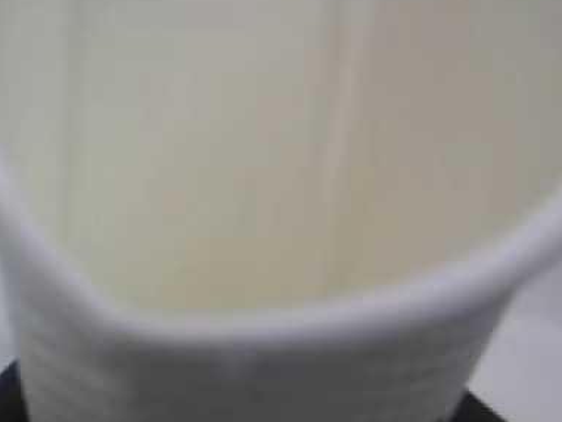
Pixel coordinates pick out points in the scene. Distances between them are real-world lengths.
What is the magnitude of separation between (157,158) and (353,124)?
0.034m

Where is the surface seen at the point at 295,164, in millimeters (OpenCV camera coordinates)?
(3, -8, 133)

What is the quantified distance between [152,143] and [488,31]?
0.055 m

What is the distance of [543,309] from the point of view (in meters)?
0.296

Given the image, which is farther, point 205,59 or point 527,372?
point 527,372

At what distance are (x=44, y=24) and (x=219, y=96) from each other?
35mm

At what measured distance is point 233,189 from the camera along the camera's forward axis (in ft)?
0.438

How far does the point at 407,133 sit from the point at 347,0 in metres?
0.024

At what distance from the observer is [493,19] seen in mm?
106

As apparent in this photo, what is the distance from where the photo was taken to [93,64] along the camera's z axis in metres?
0.107

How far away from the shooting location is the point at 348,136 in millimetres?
129

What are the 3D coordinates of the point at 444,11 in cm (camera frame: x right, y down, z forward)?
(2.4, -3.0, 11.2)

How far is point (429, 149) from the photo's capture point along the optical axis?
116 mm

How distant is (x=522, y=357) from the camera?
0.270 meters

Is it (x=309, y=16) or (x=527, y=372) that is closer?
(x=309, y=16)

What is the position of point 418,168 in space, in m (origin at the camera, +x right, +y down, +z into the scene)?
(0.022, -0.007, 0.119)

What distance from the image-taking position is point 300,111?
12.8cm

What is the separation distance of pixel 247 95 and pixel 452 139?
0.035 m

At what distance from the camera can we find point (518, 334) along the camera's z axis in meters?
0.281

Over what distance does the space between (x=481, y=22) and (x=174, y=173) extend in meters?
0.055
